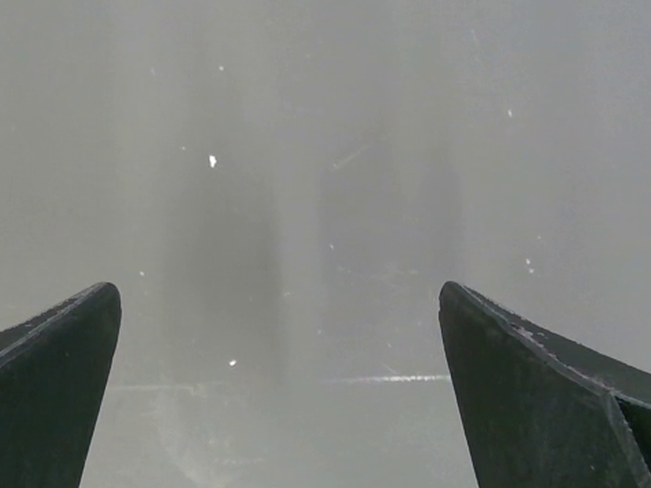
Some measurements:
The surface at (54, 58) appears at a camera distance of 0.275 metres.
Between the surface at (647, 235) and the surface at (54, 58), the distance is 0.343 metres.
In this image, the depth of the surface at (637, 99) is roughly 0.316 metres.
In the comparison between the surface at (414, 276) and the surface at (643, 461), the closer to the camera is the surface at (643, 461).
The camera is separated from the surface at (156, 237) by 0.278 metres.
